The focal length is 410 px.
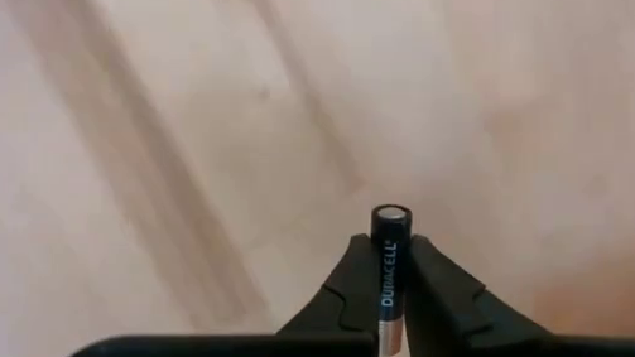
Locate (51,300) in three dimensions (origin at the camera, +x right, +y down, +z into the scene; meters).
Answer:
(-0.084, 0.039, 0.136)

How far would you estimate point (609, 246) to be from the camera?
13.4 cm

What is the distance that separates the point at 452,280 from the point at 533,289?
8.0 cm

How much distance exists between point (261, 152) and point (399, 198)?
0.153 feet

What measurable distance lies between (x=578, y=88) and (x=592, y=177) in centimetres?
3.0

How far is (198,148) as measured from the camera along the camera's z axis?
0.429 feet

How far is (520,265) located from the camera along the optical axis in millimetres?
134

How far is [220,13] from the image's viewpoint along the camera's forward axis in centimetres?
12.6

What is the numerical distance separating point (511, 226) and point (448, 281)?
72mm

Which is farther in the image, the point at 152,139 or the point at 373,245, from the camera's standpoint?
the point at 152,139

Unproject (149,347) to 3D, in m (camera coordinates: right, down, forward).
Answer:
(-0.014, 0.014, 0.036)

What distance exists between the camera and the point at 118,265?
0.442 ft

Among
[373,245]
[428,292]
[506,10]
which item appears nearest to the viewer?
[428,292]

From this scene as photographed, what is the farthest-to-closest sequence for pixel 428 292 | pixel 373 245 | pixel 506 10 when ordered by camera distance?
pixel 506 10 → pixel 373 245 → pixel 428 292

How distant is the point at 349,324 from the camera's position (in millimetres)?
60

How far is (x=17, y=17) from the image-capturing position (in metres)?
0.127

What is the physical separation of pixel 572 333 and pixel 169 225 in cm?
14.3

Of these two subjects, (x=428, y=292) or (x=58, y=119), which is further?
(x=58, y=119)

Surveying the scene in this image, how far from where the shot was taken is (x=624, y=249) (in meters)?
0.134

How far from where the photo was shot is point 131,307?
0.447ft

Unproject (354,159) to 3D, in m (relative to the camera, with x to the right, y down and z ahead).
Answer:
(0.012, -0.006, 0.131)

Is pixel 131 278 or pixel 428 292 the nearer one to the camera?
pixel 428 292

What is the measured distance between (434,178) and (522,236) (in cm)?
3.7
